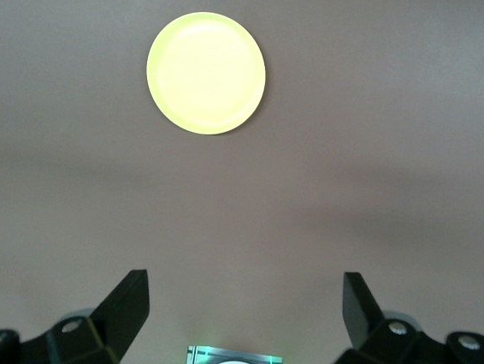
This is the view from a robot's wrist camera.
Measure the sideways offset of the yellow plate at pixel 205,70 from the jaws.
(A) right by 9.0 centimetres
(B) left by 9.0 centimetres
B
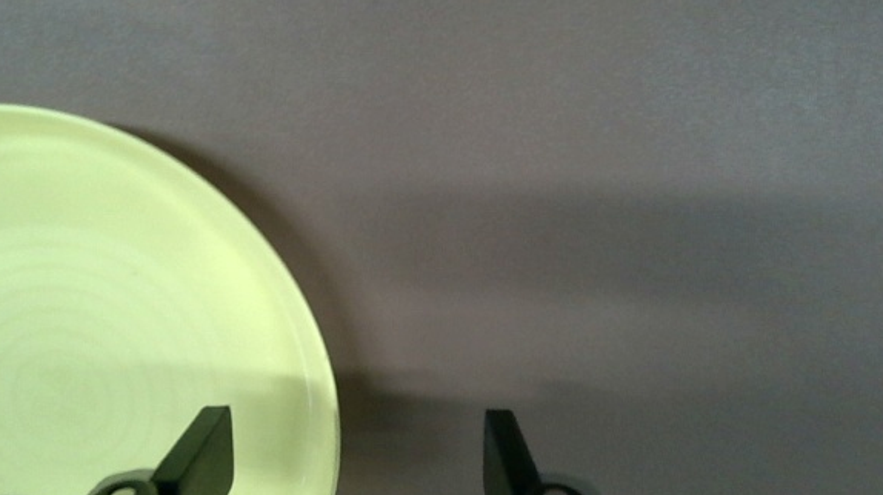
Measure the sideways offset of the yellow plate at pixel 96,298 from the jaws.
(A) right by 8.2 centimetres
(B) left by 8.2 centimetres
B
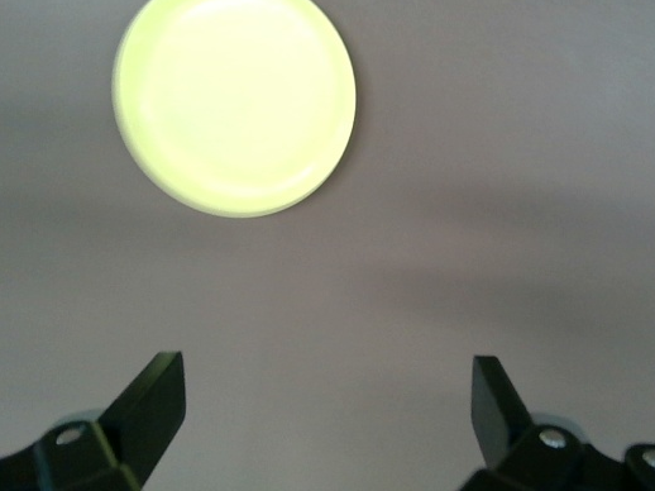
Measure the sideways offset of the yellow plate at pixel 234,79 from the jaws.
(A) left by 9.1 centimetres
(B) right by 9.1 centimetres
A
